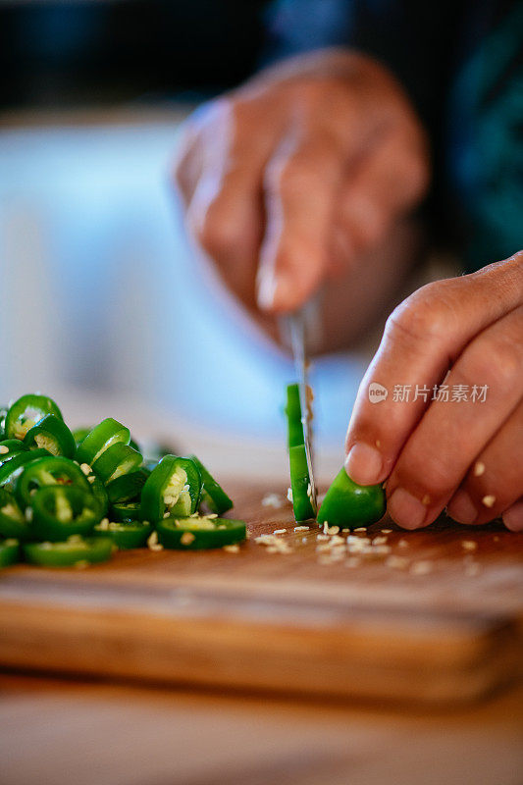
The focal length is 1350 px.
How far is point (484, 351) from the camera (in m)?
0.430
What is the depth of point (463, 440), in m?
0.432
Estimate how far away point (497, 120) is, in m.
0.730
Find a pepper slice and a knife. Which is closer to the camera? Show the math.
Pepper slice: at (70, 551), depth ≈ 42.3 cm
Knife: at (299, 344), depth ≈ 51.8 cm
Comparison: 42.3 < 51.8
Closer: pepper slice
